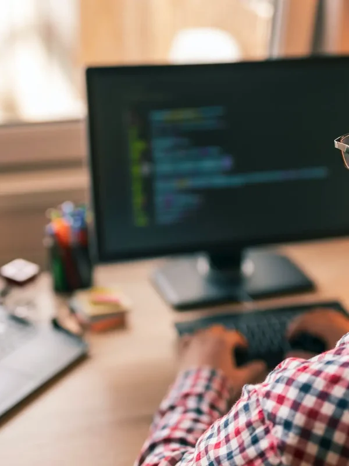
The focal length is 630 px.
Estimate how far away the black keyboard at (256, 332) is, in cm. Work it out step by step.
Edge pixels: (178, 334), (348, 314)
Actual size ≈ 31.9 cm
Apparent size = sqrt((348 - 178)^2 + (334 - 314)^2) = 171 px
Depth = focal length * actual size / apparent size = 630 * 31.9 / 171 = 117.5 cm
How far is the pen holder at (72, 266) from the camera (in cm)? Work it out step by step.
Edge pixels: (56, 240), (56, 292)
Actual size ≈ 10.6 cm
Apparent size = 292 - 240 = 52 px
Depth = focal length * actual size / apparent size = 630 * 10.6 / 52 = 128.4 cm
